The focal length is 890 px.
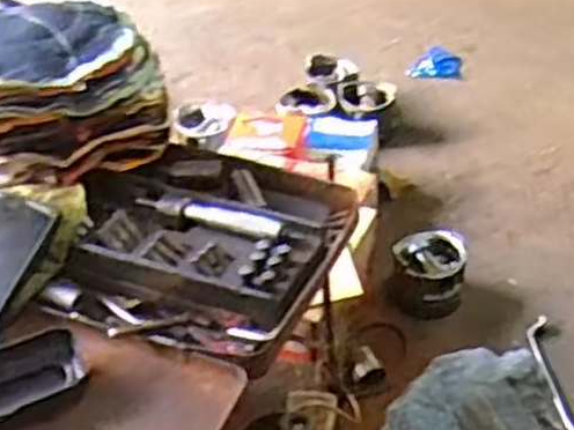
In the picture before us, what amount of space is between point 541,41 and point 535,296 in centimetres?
77.1

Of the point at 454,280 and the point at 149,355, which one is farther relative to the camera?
the point at 454,280

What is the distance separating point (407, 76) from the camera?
1637 mm

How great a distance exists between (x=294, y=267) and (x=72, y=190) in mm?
193

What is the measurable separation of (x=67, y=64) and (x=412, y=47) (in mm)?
1149

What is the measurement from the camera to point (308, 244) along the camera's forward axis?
663 millimetres

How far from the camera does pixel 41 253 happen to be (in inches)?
26.53

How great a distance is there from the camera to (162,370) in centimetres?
61.3

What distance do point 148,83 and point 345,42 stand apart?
3.431 ft

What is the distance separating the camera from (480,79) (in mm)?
1609

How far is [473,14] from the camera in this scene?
183.4 centimetres

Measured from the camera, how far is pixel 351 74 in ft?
4.974

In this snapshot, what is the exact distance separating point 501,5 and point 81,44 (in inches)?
53.27

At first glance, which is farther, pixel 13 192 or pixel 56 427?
pixel 13 192

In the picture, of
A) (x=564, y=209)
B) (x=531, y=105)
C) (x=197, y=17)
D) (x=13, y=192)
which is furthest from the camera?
(x=197, y=17)

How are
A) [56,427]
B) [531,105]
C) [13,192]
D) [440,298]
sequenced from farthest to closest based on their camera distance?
[531,105], [440,298], [13,192], [56,427]

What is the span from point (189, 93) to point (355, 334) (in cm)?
75.4

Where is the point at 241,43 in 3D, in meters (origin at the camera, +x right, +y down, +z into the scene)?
(-0.085, -0.327, 1.716)

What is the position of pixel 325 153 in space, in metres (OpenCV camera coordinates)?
(0.057, -0.090, 1.289)

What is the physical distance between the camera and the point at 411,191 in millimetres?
1366

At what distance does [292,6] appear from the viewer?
6.002 feet

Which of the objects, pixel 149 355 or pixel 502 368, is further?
pixel 502 368

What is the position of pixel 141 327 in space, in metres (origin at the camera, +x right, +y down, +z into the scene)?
(-0.101, 0.079, 0.631)
